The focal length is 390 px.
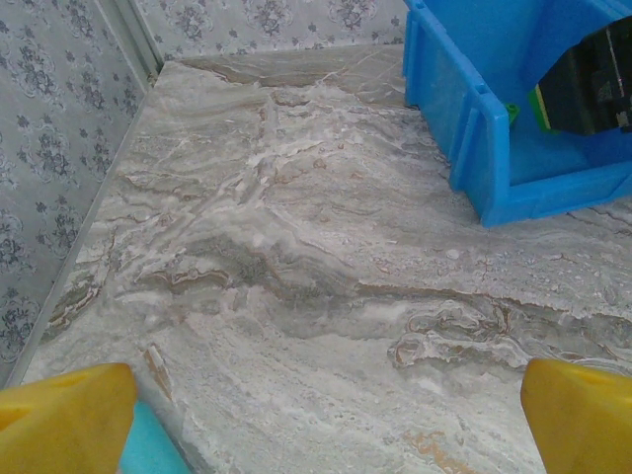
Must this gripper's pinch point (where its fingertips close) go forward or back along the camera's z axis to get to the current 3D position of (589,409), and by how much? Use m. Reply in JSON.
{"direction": "back", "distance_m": 0.023}

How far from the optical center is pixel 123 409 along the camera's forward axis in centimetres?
9.0

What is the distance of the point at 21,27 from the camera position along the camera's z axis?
1.269 ft

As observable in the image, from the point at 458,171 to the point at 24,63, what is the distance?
44.2cm

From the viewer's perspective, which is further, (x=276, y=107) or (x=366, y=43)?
(x=366, y=43)

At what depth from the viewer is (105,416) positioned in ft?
0.270

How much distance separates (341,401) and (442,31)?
1.029 feet

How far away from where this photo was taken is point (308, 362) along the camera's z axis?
0.297 metres

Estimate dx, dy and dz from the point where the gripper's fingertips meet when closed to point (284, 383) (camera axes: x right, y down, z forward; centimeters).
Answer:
(-2.8, 7.5, 19.7)

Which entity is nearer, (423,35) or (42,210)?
(423,35)

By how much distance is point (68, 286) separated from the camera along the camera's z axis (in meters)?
0.359

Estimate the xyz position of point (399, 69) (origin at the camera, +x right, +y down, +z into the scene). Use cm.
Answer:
(10.1, -21.6, 49.4)

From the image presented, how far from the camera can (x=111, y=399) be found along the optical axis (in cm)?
8.4

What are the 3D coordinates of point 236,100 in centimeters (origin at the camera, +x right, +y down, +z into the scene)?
(-10.8, -17.6, 49.3)

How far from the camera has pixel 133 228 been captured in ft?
1.279

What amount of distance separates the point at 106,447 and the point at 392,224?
306 millimetres

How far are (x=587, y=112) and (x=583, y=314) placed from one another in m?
0.151

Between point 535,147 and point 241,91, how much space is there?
354 millimetres

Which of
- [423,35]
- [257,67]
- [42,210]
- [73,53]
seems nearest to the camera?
[423,35]

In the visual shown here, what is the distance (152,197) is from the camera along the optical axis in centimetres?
41.1

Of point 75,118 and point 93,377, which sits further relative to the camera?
point 75,118

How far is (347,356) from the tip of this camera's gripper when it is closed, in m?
0.213

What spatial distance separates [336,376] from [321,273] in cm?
9.0

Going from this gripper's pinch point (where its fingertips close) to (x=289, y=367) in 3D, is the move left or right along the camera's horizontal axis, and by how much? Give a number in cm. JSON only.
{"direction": "left", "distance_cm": 2.5}

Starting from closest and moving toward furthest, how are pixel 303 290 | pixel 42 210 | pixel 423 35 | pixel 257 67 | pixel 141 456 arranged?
pixel 141 456, pixel 303 290, pixel 423 35, pixel 42 210, pixel 257 67

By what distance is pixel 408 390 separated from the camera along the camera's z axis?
0.915 ft

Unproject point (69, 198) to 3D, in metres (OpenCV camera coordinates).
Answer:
(-0.292, -0.045, 0.446)
